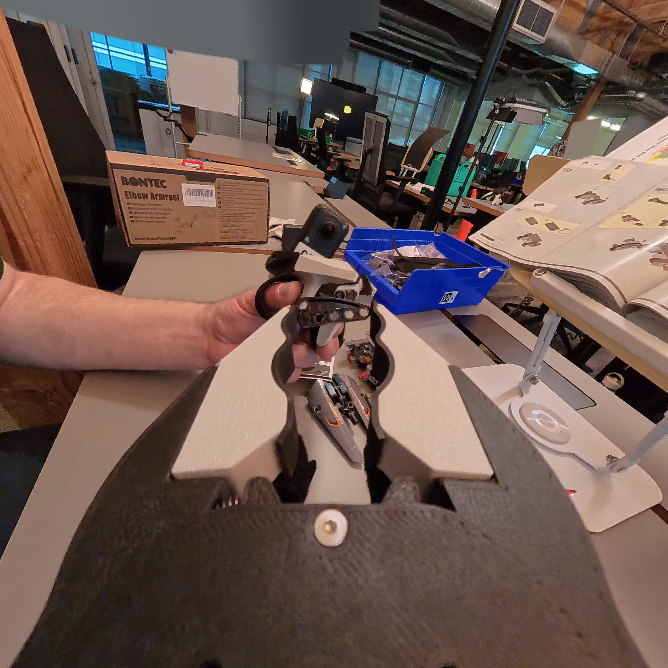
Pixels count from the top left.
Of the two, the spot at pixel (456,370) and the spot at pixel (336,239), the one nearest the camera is the spot at pixel (456,370).
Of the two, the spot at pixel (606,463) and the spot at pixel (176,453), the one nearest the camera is the spot at pixel (176,453).
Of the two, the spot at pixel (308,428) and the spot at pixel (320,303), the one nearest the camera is the spot at pixel (320,303).
